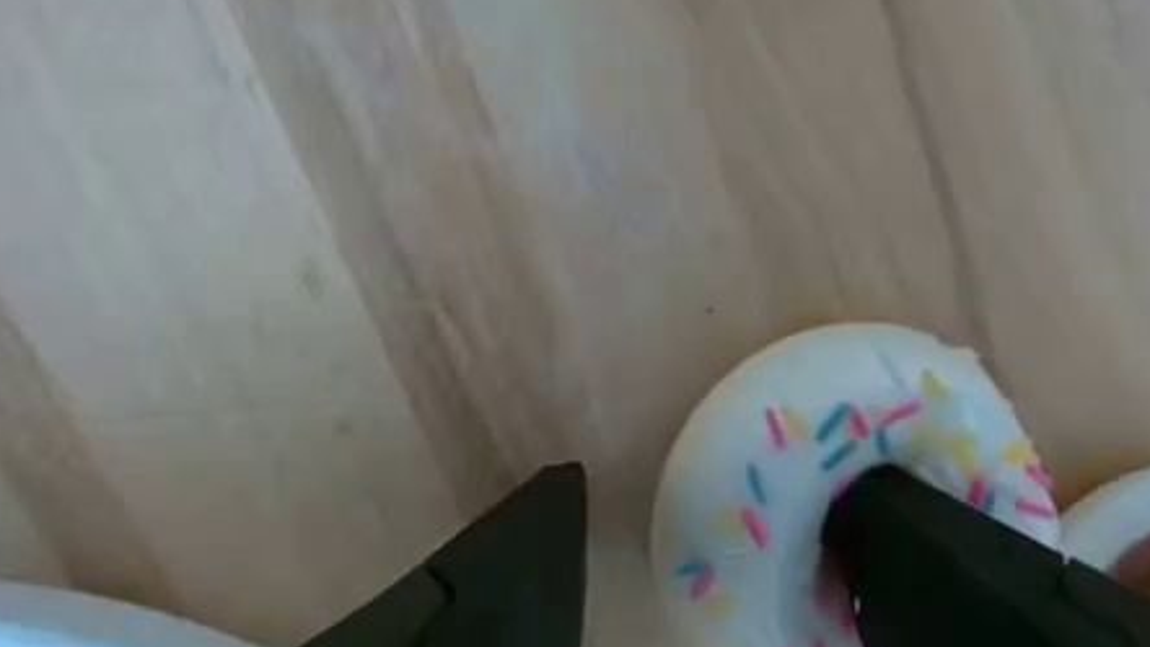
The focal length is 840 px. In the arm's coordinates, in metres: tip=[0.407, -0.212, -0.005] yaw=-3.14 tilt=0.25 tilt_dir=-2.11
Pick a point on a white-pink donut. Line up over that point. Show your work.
White-pink donut: at (788, 560)
Where the gripper would land: (705, 480)
Gap right in the picture ≈ 0.005 m
Gap up in the picture ≈ -0.004 m
Picture right, in the arm's axes = (cos(yaw), sin(yaw)) = (cos(-3.14), sin(-3.14)) = (-1.000, -0.002)
Picture up, in the arm's axes = (-sin(yaw), cos(yaw)) = (0.002, -1.000)
Move = gap right × picture right + gap up × picture up = 0.005 × (-1.000, -0.002) + (-0.004) × (0.002, -1.000) = (-0.005, 0.004) m
Target = tip + move = (0.407, -0.212) + (-0.005, 0.004) = (0.402, -0.208) m
Distance to move = √((-0.005)² + 0.004²) = 0.006 m
Lined up before the move (within 0.02 m)? 0.006 < 0.02, so yes
